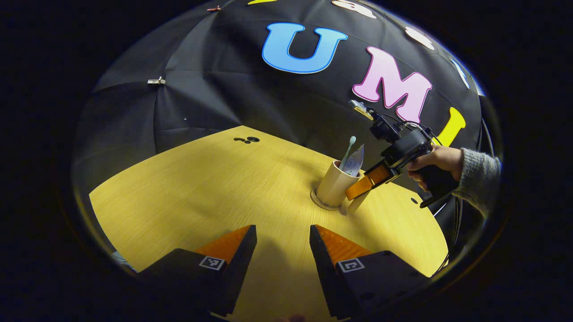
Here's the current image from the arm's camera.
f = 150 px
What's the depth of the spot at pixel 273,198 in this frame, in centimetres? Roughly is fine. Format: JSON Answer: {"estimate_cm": 30}
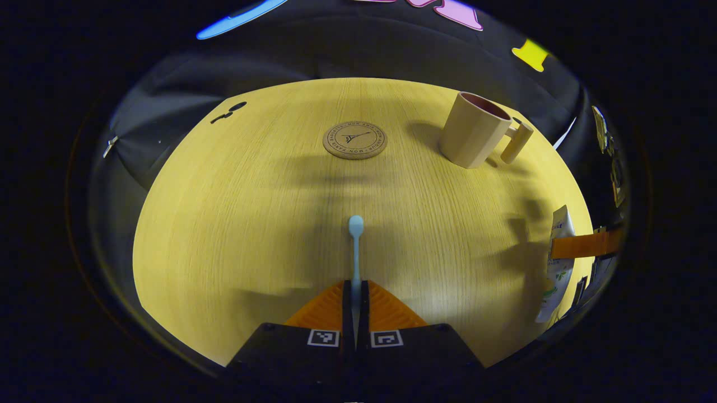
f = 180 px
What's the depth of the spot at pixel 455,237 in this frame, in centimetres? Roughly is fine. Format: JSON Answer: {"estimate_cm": 16}
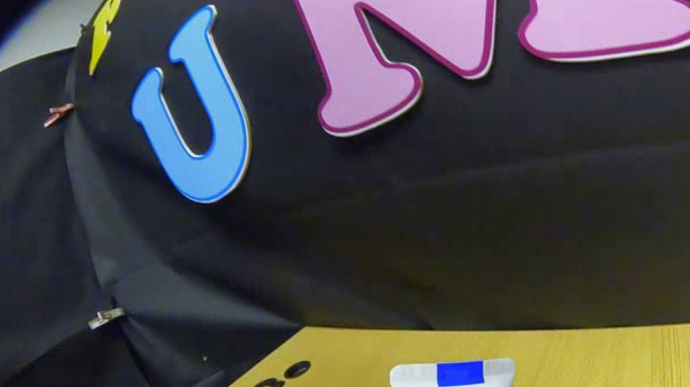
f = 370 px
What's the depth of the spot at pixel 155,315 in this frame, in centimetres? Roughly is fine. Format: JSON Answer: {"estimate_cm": 86}
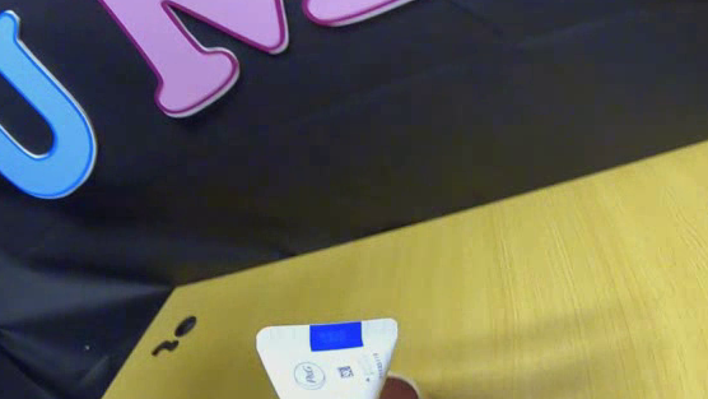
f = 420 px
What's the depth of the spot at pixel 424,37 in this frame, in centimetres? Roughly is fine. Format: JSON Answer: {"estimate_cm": 40}
